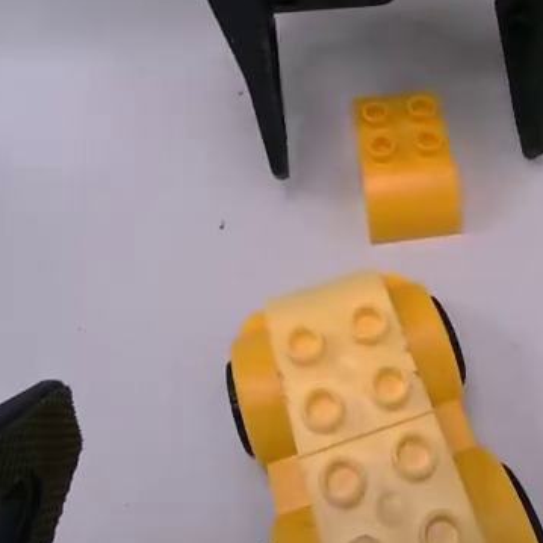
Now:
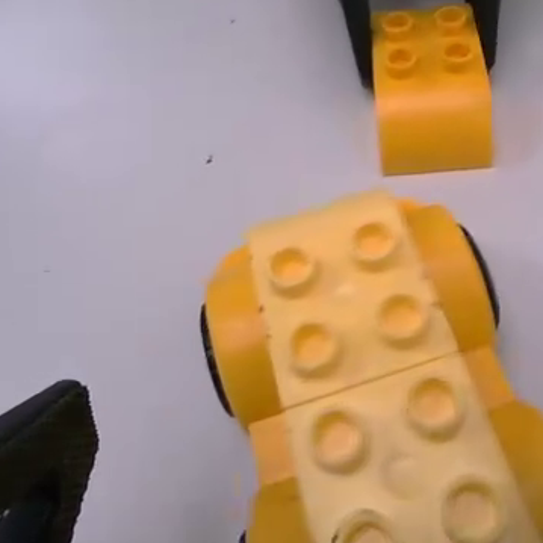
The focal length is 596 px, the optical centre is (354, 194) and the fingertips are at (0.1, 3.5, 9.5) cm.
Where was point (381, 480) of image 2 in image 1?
[375, 512]
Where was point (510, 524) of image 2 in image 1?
out of view
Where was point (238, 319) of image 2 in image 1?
[260, 382]
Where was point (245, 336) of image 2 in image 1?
[267, 396]
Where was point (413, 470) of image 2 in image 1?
[399, 505]
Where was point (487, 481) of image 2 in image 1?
[454, 514]
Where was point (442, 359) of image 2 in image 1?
[420, 417]
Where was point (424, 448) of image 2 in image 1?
[406, 488]
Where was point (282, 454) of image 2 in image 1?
[296, 489]
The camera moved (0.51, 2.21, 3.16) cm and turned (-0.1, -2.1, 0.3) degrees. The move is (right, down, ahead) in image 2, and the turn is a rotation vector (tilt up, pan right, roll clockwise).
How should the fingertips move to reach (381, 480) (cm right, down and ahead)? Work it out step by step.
In image 1: (375, 512)
Lens distortion: small, but the parallax is too slight for a reliable depth
Estimated depth ≈ 9.2 cm
Right of the camera = (x − centre x) × depth / focal length = (381 − 354) × 9.2 / 596 = 0.4 cm
Down from the camera = (y − centre y) × depth / focal length = (480 − 194) × 9.2 / 596 = 4.4 cm
Offset = (right, down, depth) − fingertips = (0.4, 4.4, 9.2) − (0.1, 3.5, 9.5) = (0.3, 0.9, -0.3) cm
Between the fingers? yes
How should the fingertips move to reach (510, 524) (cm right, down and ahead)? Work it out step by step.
In image 1: out of view, so can't triangulate
Estimated depth ≈ 8.7 cm
Right of the camera = (x − centre x) × depth / focal length = (510 − 354) × 8.7 / 596 = 2.3 cm
Down from the camera = (y − centre y) × depth / focal length = (524 − 194) × 8.7 / 596 = 4.8 cm
Offset = (right, down, depth) − fingertips = (2.3, 4.8, 8.7) − (0.1, 3.5, 9.5) = (2.2, 1.3, -0.8) cm
Between the fingers? maybe
